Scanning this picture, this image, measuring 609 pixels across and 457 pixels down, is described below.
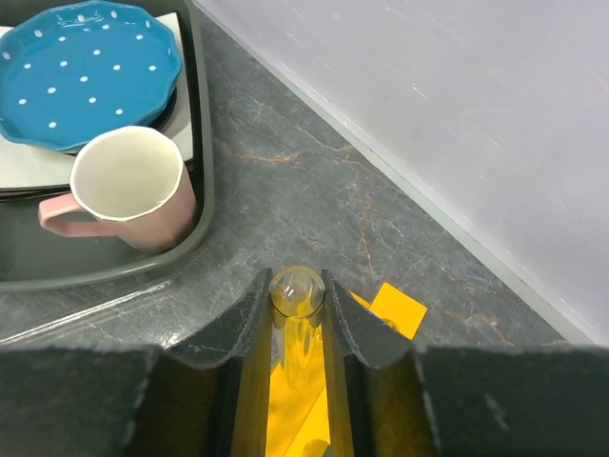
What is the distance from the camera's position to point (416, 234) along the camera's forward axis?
407 mm

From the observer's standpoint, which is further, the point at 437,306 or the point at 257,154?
the point at 257,154

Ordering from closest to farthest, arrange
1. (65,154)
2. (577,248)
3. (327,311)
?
(327,311) < (577,248) < (65,154)

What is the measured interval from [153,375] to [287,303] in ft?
0.306

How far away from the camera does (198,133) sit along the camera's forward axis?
1.267 ft

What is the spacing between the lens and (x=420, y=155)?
40.5 cm

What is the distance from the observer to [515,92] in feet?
0.928

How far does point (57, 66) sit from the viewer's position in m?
0.391

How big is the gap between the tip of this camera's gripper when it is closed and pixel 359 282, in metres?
0.244

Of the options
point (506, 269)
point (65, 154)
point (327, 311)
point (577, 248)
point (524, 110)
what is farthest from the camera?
point (506, 269)

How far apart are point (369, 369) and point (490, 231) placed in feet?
1.319

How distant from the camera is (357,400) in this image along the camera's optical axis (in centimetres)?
6.1

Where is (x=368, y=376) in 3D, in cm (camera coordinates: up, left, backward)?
(-2.0, -0.9, -5.0)

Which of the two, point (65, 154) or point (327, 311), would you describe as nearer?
point (327, 311)

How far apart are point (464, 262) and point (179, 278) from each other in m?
0.299

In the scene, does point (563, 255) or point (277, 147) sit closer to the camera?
point (563, 255)

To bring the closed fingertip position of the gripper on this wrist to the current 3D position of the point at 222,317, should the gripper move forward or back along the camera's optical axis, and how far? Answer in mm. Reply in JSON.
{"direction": "back", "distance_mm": 53}

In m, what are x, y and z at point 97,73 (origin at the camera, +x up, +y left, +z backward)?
(0.164, 0.216, -0.388)

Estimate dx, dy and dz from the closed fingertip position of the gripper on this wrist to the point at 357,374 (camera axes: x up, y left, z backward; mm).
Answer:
(-3, -11, 89)

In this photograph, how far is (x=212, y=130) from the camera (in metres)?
0.435

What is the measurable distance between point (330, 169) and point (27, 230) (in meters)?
0.323

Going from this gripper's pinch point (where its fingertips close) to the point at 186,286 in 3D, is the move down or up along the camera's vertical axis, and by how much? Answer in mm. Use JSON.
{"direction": "down", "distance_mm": 35}

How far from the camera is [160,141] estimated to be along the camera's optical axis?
298 millimetres

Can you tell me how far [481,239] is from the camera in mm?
410

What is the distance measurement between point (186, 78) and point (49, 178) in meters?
0.176

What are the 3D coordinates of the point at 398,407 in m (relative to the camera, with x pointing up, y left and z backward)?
(-0.023, -0.012, -0.047)

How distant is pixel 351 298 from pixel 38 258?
1.229ft
